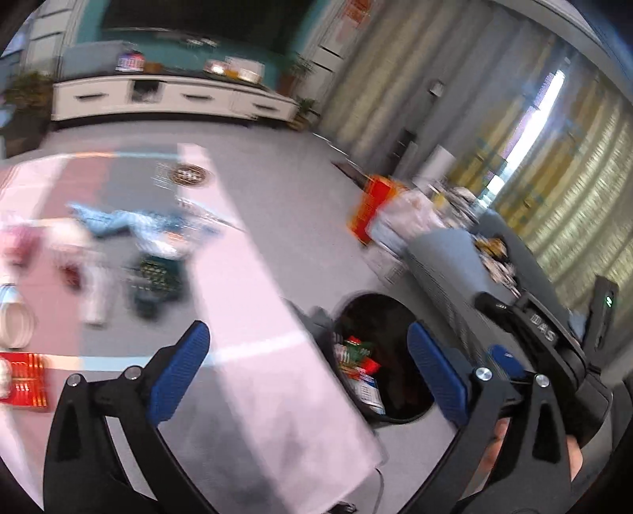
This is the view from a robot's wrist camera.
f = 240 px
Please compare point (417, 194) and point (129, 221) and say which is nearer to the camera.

point (129, 221)

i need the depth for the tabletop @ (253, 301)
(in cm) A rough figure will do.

29

